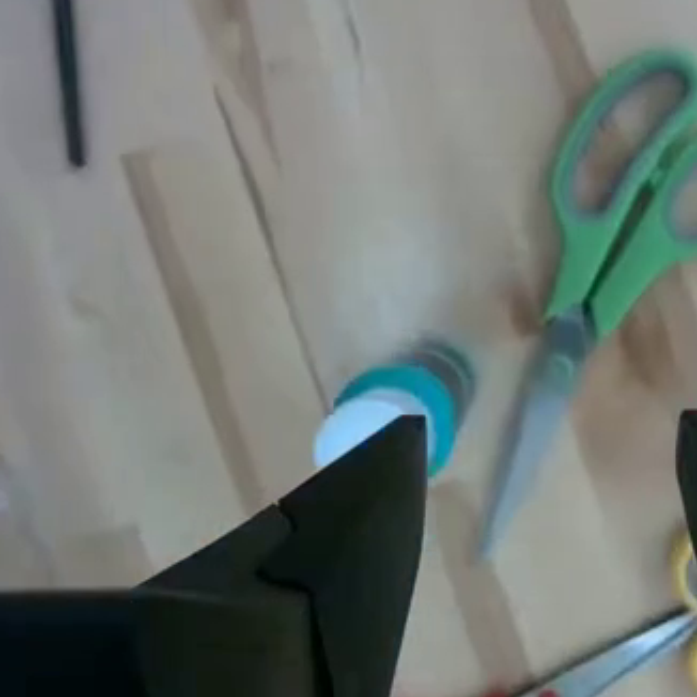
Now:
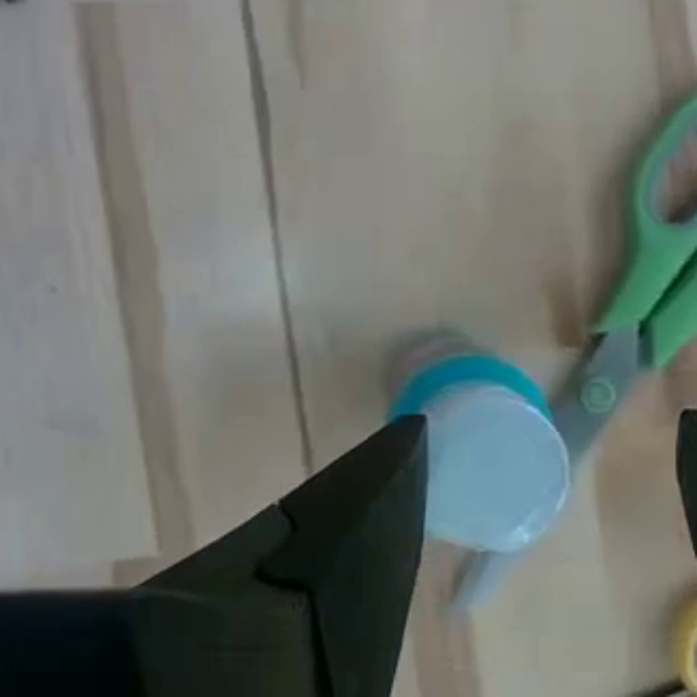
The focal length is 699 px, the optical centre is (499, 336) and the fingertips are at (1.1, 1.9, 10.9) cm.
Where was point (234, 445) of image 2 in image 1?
[288, 448]
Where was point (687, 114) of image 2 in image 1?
[587, 117]
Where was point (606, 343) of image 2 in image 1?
[555, 326]
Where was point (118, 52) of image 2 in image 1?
[155, 184]
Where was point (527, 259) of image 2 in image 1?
[477, 270]
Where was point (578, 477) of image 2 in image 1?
[561, 439]
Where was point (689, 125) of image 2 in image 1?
[594, 124]
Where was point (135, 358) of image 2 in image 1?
[208, 396]
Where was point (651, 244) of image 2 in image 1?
[575, 238]
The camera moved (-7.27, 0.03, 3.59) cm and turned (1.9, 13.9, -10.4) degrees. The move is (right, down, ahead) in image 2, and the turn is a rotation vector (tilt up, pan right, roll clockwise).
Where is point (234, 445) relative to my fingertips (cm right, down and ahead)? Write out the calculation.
In image 1: (288, 448)
Lens distortion: small
With the camera's turn undone = (288, 448) rotated by (-1.9, -13.9, 10.4) degrees = (61, 425)
Disparity in x = 61 − 234 = -173 px
Pixels from centre = 61 − 499 = -438 px
Depth = (focal length × move right − pixels from centre × move ahead) / disparity = (699 × (-7.27) − (-438) × 3.59) / (-173) = (-5081.73 − (-1572.42)) / (-173) = -3509.31 / (-173) = 20.3 cm
Right of the camera = (x − centre x) × depth / focal length = (234 − 499) × 20.3 / 699 = -7.7 cm
Down from the camera = (y − centre y) × depth / focal length = (445 − 336) × 20.3 / 699 = 3.2 cm
Offset = (right, down, depth) − fingertips = (-7.7, 3.2, 20.3) − (1.1, 1.9, 10.9) = (-8.8, 1.3, 9.4) cm
Between the fingers? no
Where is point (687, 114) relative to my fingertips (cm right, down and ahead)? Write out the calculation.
In image 1: (587, 117)
Lens distortion: small
With the camera's turn undone = (587, 117) rotated by (-1.9, -13.9, 10.4) degrees = (453, 148)
Disparity in x = 453 − 687 = -234 px
Pixels from centre = 453 − 499 = -46 px
Depth = (focal length × move right − pixels from centre × move ahead) / disparity = (699 × (-7.27) − (-46) × 3.59) / (-234) = (-5081.73 − (-165.14)) / (-234) = -4916.59 / (-234) = 21.0 cm
Right of the camera = (x − centre x) × depth / focal length = (687 − 499) × 21.0 / 699 = 5.6 cm
Down from the camera = (y − centre y) × depth / focal length = (114 − 336) × 21.0 / 699 = -6.7 cm
Offset = (right, down, depth) − fingertips = (5.6, -6.7, 21.0) − (1.1, 1.9, 10.9) = (4.5, -8.6, 10.1) cm
Between the fingers? no
